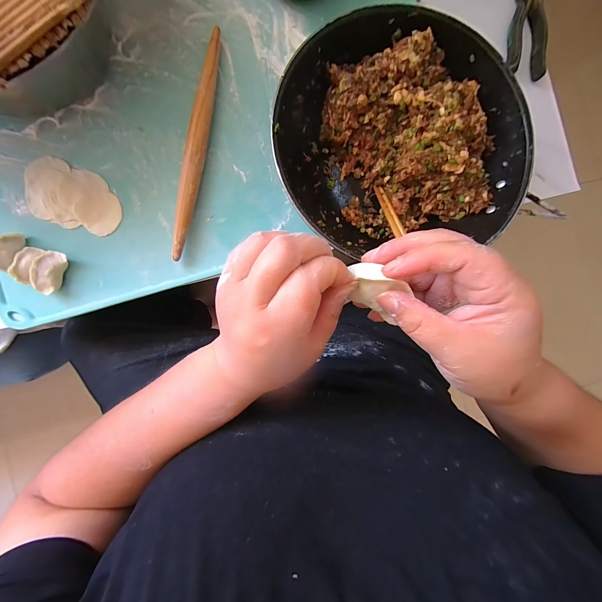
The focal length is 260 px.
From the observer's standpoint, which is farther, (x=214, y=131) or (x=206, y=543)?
(x=214, y=131)

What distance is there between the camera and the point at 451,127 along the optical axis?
1.035 ft

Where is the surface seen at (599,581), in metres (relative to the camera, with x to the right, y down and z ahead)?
(0.147, 0.138, 0.127)

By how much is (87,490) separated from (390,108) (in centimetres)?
49.1

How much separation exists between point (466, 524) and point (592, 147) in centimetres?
205.9

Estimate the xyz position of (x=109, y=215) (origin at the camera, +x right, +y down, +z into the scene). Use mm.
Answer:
(-266, -119, 357)

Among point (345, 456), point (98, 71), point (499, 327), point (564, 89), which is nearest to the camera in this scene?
point (499, 327)

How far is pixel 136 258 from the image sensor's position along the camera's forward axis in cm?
35.9

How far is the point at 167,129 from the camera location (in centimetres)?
36.3

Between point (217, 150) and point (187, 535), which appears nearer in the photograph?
point (187, 535)

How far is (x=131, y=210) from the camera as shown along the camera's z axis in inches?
14.22

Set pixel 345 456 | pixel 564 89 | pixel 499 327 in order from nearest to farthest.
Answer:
pixel 499 327, pixel 345 456, pixel 564 89

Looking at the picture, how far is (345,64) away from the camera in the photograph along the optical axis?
0.335 m

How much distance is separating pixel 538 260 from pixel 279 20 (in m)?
2.115

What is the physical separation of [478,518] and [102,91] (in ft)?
1.964

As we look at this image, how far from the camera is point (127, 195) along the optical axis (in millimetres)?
361

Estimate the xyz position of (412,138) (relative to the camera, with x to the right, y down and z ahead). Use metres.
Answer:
(0.145, -0.211, 0.333)

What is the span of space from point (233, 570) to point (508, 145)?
0.499 meters

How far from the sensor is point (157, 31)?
1.184 ft

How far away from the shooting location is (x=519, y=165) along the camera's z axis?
12.77 inches

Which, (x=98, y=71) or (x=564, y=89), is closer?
(x=98, y=71)

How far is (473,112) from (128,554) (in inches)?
20.70

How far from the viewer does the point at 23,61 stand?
0.814 ft
